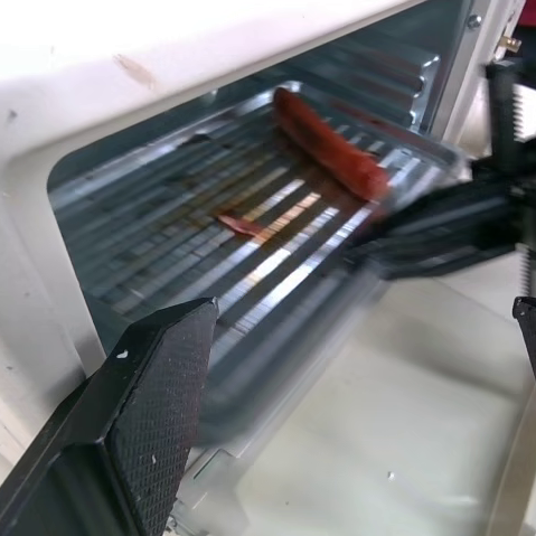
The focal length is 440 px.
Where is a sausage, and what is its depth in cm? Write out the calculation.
Position in the image: (349, 165)
Opposite edges: (316, 160), (337, 134)
Apparent size = sqrt((337 - 316)^2 + (160 - 134)^2) = 33 px
Actual size ≈ 1.9 cm
Distance from the camera = focal length * actual size / apparent size = 440 * 1.9 / 33 = 25.3 cm
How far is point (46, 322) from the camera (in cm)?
7.2
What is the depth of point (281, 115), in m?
0.270
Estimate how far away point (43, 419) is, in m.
0.082
